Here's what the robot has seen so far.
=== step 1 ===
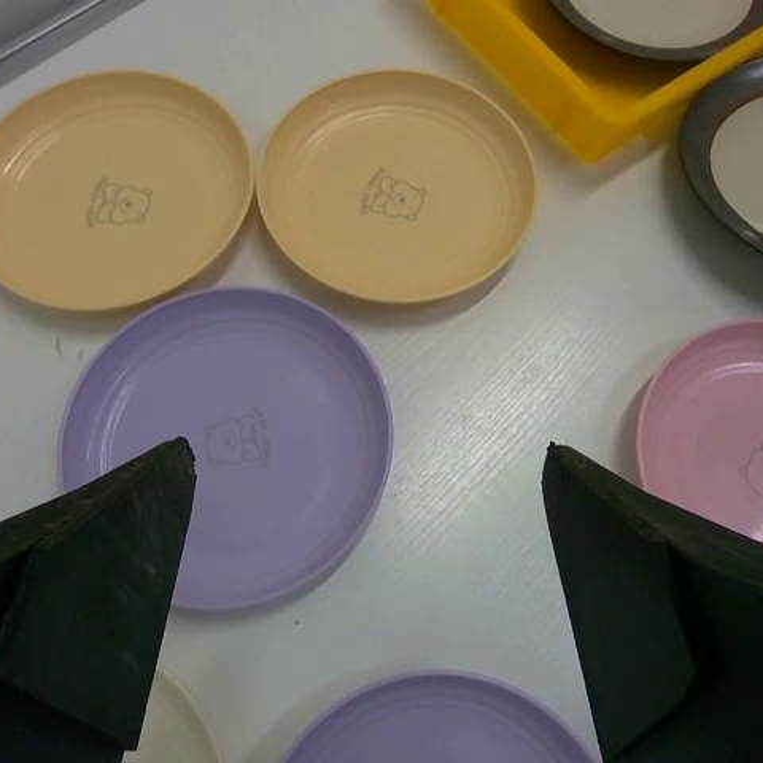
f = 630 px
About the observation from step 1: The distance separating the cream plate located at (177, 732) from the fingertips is eleven inches.
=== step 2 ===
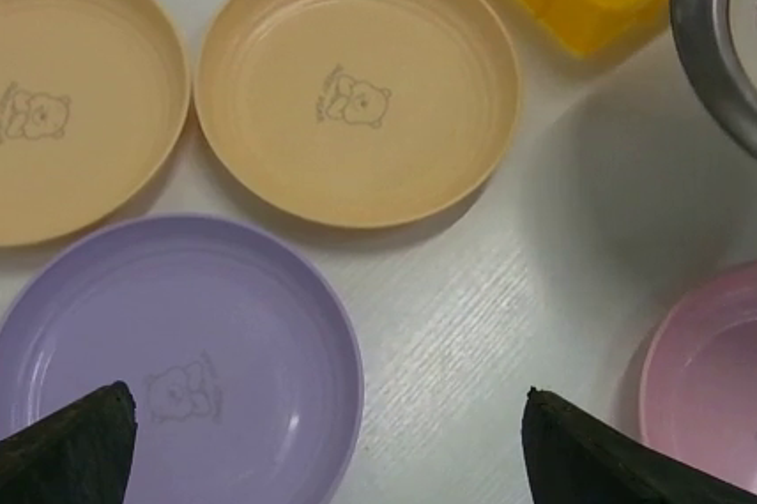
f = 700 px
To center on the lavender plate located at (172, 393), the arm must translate left.
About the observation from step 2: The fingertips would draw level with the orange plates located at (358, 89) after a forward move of twelve inches.
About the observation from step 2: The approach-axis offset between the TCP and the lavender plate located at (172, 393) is five inches.
